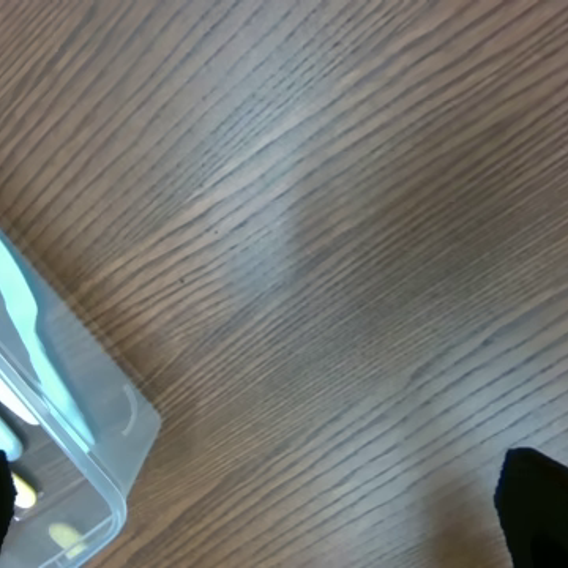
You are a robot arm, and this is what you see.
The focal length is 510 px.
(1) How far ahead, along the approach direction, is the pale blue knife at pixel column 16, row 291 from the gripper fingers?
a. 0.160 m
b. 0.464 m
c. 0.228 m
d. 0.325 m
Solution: c
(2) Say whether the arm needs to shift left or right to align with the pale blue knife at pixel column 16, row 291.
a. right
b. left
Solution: b
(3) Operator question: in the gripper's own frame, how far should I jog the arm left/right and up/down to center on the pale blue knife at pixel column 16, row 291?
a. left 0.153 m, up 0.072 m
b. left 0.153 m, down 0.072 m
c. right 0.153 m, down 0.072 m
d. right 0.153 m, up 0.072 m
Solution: b
